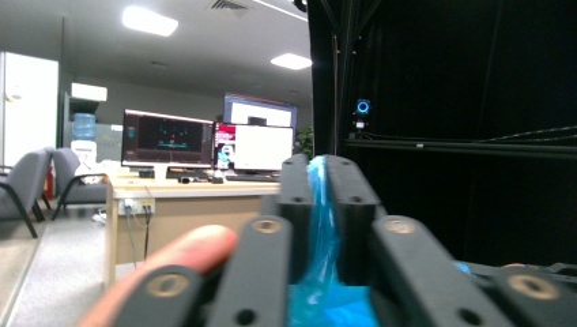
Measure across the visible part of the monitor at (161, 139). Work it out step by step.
True size ≈ 59.7 cm
Edges: (123, 137), (211, 142)
Apparent size = sqrt((211 - 123)^2 + (142 - 137)^2) = 88 px
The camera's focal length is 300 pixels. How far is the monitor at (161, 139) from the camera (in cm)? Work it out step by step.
Distance = focal length * true size / apparent size = 300 * 59.7 / 88 = 203.5 cm
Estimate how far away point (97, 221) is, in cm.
307.2
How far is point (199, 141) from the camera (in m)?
2.17
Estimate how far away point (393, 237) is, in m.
0.07
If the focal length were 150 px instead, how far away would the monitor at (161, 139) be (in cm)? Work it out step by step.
Distance = focal length * true size / apparent size = 150 * 59.7 / 88 = 101.8 cm
